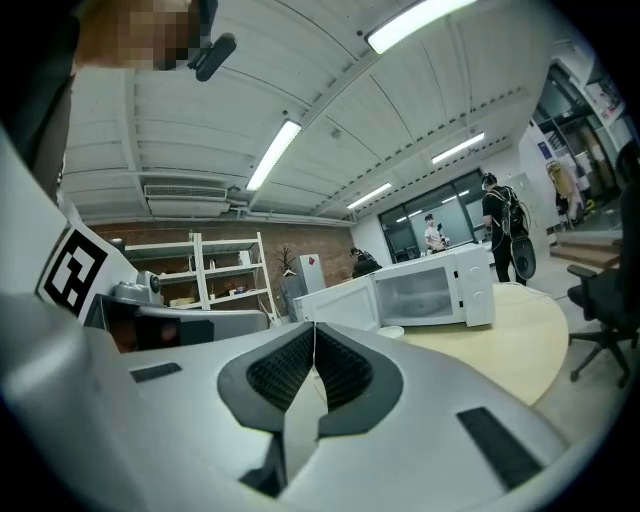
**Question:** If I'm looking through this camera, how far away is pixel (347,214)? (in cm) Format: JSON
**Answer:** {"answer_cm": 504.7}

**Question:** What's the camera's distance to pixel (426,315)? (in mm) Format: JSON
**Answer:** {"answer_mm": 482}

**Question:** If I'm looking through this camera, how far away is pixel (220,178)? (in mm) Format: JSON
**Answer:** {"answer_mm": 2019}

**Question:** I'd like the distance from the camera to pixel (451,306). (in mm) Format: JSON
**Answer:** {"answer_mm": 450}

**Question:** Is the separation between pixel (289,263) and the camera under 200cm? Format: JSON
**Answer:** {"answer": false}

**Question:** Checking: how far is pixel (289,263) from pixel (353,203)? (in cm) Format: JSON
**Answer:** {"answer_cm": 211.9}

